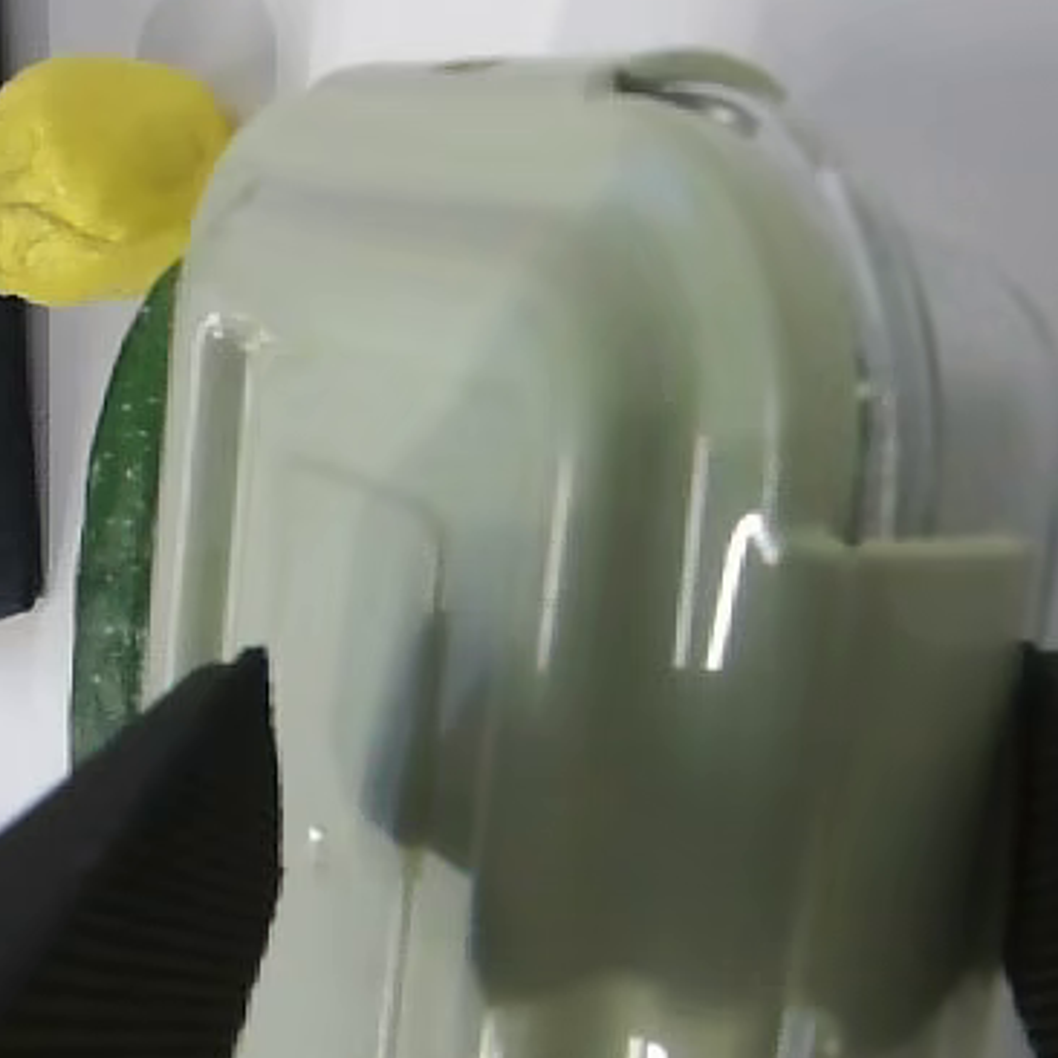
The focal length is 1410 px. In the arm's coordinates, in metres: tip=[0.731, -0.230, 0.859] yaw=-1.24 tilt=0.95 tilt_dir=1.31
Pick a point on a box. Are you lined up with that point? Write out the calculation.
Box: at (605, 643)
Where the gripper would land if lowered straight down: (623, 741)
Error right in the image ~ 0.012 m
Error up in the image ~ 0.011 m
Image right, in the arm's axes = (cos(yaw), sin(yaw)) = (cos(-1.24), sin(-1.24)) = (0.325, -0.946)
Image up, in the arm's axes = (-sin(yaw), cos(yaw)) = (0.946, 0.325)
Move = error right * image right + error up * image up = 0.012 * (0.325, -0.946) + 0.011 * (0.946, 0.325) = (0.014, -0.008) m
Goal = tip + move = (0.731, -0.230) + (0.014, -0.008) = (0.745, -0.238) m
Length of the move = sqrt(0.014**2 + (-0.008)**2) = 0.016 m
Lined up (within 0.02 m)? 0.016 < 0.02, so yes
